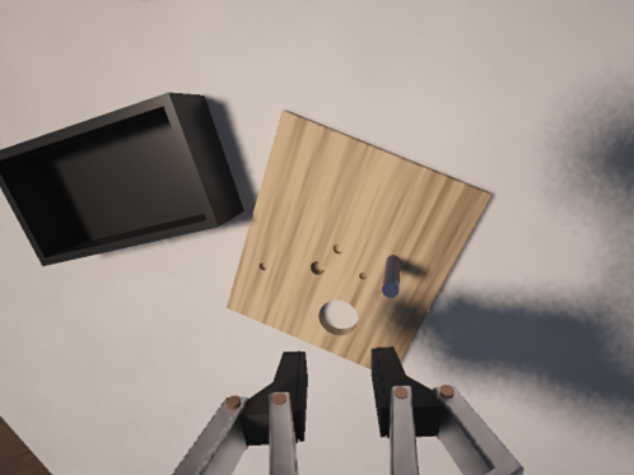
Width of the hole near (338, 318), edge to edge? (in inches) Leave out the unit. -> 1.0
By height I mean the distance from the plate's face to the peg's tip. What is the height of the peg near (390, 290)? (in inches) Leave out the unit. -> 1.4
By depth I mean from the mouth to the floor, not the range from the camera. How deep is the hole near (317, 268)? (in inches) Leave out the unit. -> 0.3
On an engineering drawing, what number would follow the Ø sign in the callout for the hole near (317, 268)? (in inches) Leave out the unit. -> 0.4
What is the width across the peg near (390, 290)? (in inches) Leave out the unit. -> 0.3
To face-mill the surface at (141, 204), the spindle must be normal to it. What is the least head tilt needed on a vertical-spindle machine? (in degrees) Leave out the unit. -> 0
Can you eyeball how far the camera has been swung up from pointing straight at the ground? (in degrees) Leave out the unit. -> 23
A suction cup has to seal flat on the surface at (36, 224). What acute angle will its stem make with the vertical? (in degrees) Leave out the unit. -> 89
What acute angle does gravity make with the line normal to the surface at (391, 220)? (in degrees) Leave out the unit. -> 0
